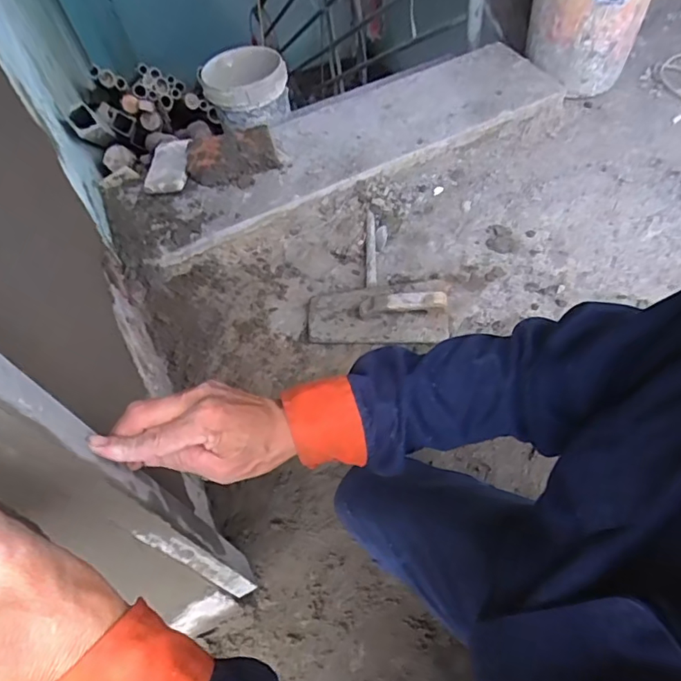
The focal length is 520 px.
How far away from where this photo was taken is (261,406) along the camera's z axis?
0.411 meters

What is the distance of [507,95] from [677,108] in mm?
420

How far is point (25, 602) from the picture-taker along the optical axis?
218mm

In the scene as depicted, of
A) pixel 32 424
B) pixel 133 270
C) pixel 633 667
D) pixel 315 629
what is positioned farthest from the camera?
pixel 133 270

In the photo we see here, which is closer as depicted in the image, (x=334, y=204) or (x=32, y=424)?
(x=32, y=424)

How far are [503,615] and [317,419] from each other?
204 millimetres

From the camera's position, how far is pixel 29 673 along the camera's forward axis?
0.213 meters

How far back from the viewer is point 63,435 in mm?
341

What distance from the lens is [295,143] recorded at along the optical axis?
1.398 m

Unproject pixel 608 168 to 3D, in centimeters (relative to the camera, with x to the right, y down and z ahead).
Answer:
(63.4, -39.7, 125.0)

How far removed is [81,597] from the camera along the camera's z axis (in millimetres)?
229

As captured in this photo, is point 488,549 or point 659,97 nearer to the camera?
point 488,549

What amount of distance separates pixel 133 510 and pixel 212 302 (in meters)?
0.832

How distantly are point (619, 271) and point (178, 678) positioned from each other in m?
1.116

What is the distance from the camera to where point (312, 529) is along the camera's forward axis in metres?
0.842

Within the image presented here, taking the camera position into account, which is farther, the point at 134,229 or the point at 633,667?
the point at 134,229

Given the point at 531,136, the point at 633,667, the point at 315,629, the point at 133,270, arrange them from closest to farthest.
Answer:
the point at 633,667 → the point at 315,629 → the point at 133,270 → the point at 531,136

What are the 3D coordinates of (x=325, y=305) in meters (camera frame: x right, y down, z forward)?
(-0.026, -0.064, 1.092)

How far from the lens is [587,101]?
4.591 feet

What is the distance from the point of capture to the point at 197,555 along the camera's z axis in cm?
51.4

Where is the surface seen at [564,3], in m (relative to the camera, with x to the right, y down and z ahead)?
(0.530, -0.777, 1.301)

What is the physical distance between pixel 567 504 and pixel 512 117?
124.5 centimetres

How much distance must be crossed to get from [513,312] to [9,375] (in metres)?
0.918
